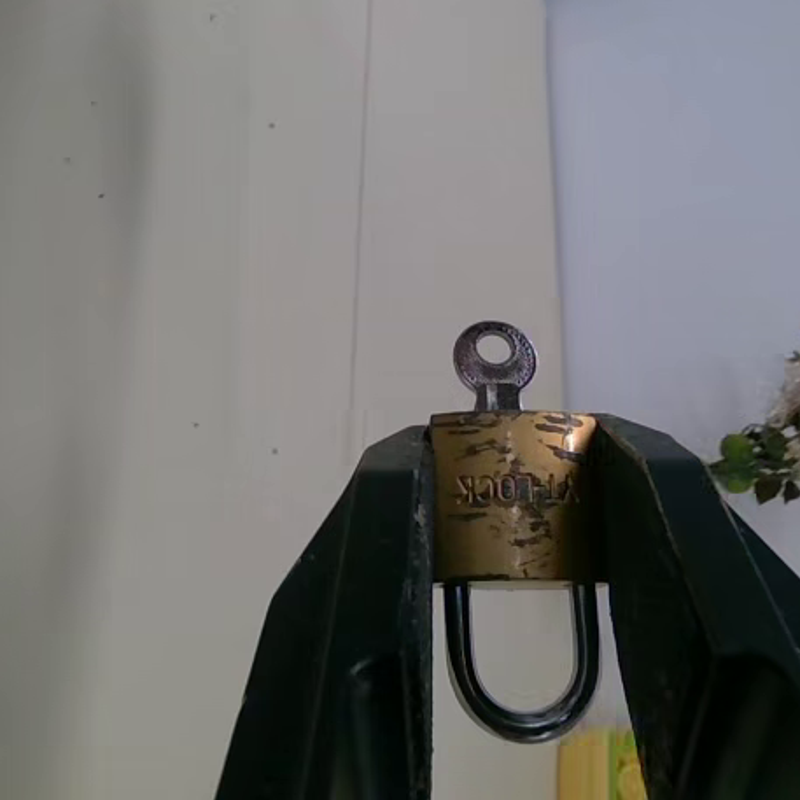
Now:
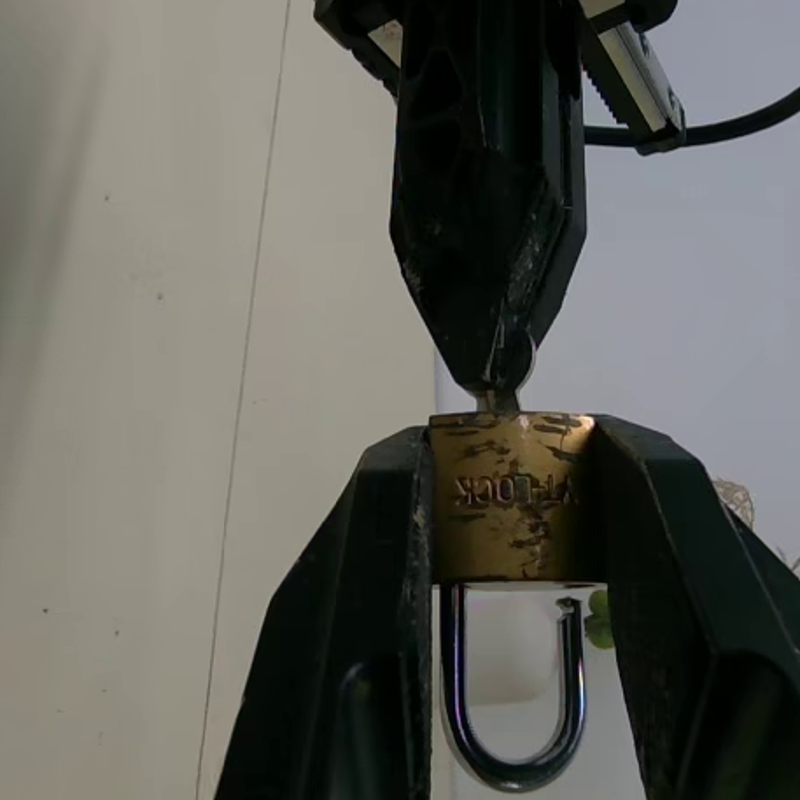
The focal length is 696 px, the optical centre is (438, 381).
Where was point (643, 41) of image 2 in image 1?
out of view
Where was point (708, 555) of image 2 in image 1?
on the gripper
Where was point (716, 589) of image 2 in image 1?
on the gripper
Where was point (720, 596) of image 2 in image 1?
on the gripper
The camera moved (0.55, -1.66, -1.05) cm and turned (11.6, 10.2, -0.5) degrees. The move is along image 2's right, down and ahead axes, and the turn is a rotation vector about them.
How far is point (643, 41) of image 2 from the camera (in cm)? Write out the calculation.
Match in image 1: out of view, so can't triangulate
Depth by eye ≈ 13.0 cm
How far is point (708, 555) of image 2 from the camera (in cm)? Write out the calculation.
Match in image 1: it moves with the camera, so can't triangulate
Depth by eye ≈ 6.6 cm
